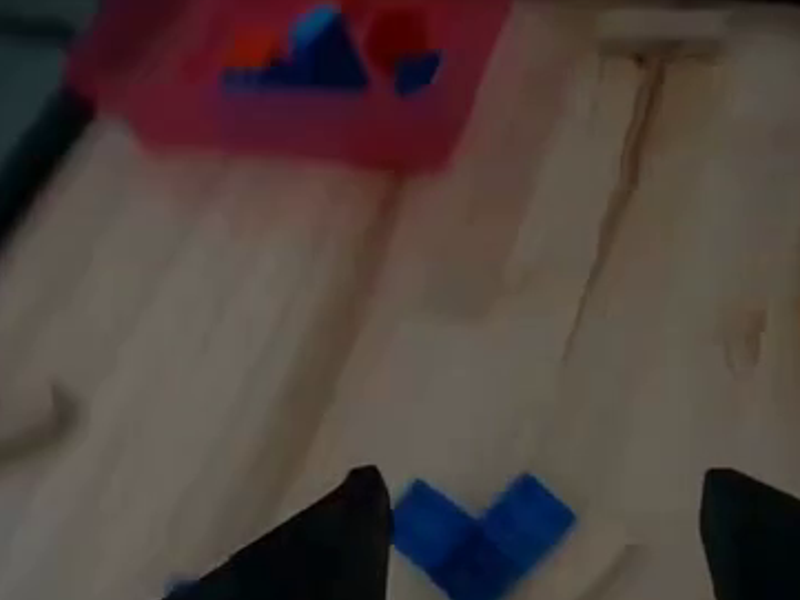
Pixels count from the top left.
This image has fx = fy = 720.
From the camera's view, which side of the wooden block near x=36, y=417 faces away from the small blue brick near x=435, y=523, left or right, so a sideways reach there won't hit the small blue brick near x=435, y=523?
a) right
b) left
-> b)
Suppose someone at the camera is told the small blue brick near x=435, y=523 is rightward of the wooden block near x=36, y=417. Were they told the truth?
a) no
b) yes
-> b)
